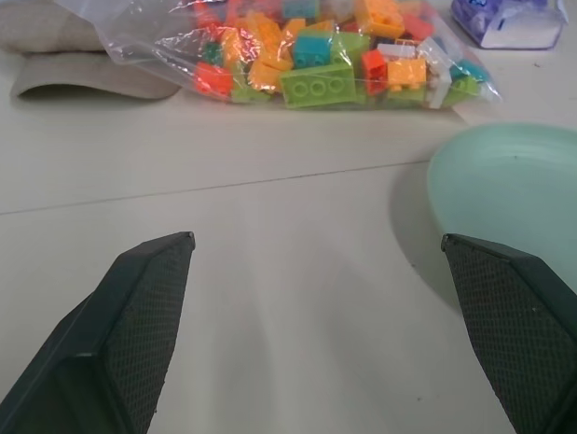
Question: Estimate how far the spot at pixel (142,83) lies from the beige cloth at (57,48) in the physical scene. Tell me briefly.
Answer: 94 mm

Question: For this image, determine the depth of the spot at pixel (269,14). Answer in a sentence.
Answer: That's 340 mm.

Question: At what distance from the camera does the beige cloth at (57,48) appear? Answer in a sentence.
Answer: It's roughly 339 mm from the lens.

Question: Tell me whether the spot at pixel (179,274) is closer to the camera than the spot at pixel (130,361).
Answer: nope

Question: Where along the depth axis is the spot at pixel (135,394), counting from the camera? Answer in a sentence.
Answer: The spot at pixel (135,394) sits about 64 mm away.

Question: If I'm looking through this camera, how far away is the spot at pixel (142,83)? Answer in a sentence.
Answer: It's 327 mm away.

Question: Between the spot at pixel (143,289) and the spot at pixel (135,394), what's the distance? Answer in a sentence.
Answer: The distance is about 18 mm.

